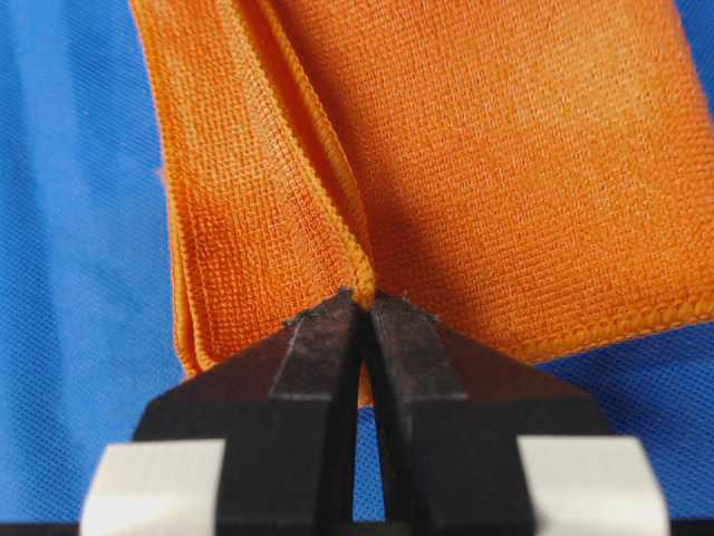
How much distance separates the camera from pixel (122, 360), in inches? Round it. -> Approximately 8in.
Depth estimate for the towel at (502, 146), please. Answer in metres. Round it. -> Approximately 0.17m.
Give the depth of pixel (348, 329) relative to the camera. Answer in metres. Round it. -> Approximately 0.13m.
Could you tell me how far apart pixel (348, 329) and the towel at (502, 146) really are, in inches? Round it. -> Approximately 3in.
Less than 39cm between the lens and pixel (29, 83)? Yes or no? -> Yes.
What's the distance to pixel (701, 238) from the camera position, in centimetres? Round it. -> Approximately 16cm.
